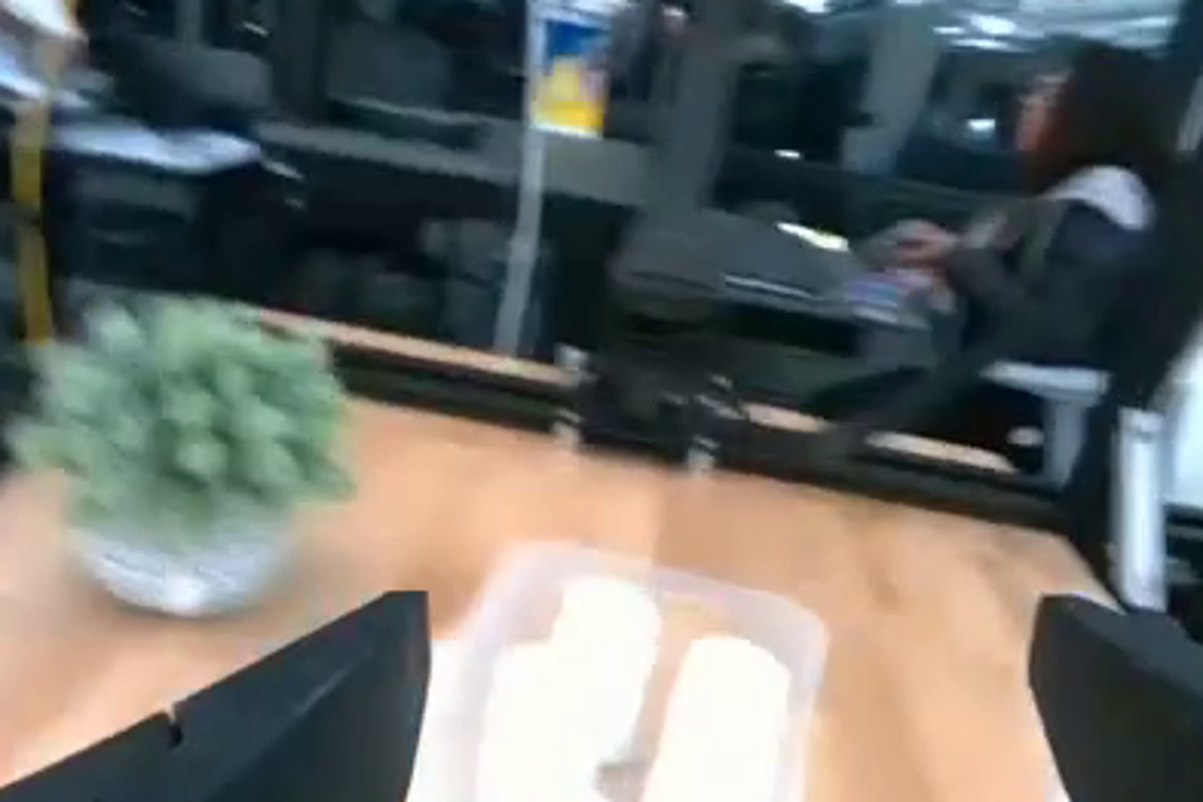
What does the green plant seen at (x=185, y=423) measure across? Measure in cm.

Approximately 14.2 centimetres

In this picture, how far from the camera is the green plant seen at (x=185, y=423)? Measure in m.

Approximately 0.426 metres

